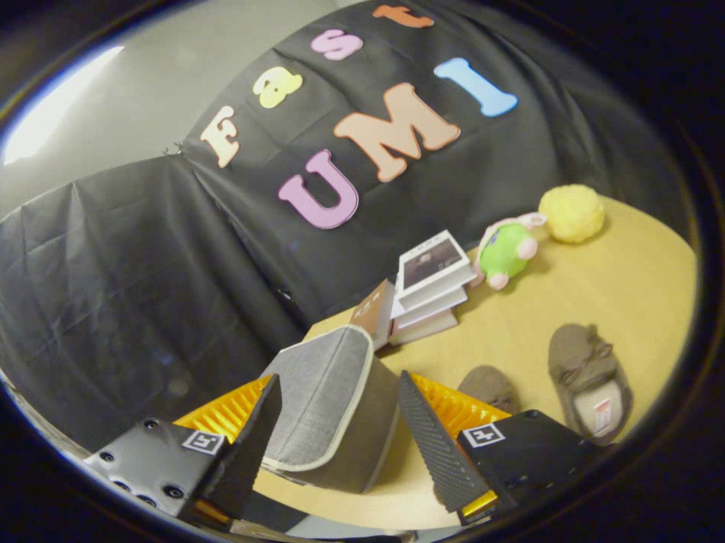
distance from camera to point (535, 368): 265 millimetres
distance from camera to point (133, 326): 570 millimetres
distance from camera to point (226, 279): 956 millimetres
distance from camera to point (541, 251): 470 millimetres
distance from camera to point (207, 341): 761 millimetres
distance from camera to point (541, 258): 450 millimetres
